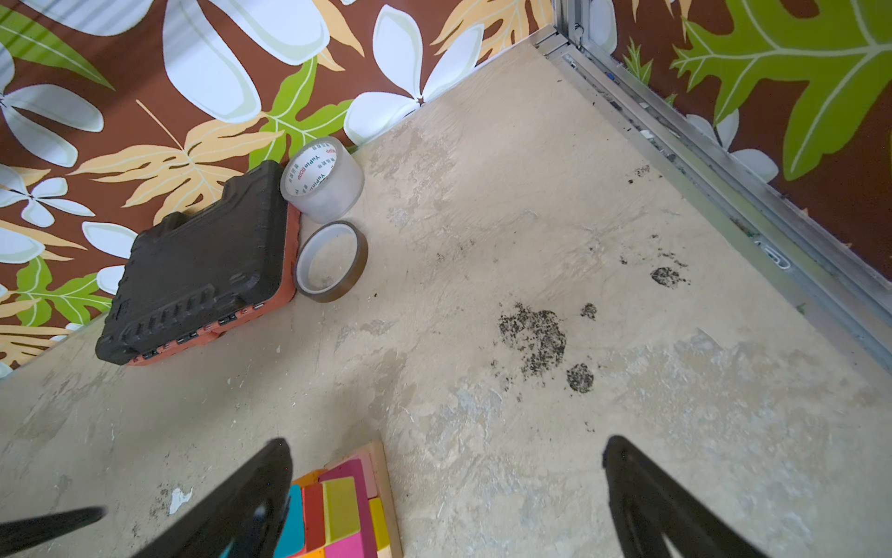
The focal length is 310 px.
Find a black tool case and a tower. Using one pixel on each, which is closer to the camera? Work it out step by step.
Black tool case: pixel (202, 265), depth ≈ 36.6 cm
Tower: pixel (345, 512), depth ≈ 19.6 cm
Comparison: 19.6 < 36.6
Answer: tower
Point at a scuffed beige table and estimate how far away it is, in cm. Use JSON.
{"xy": [482, 217], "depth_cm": 31.9}
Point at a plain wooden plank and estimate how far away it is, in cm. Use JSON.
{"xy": [387, 493], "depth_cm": 23.9}
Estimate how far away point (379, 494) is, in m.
0.232
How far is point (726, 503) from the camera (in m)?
0.177
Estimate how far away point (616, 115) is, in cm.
31.8
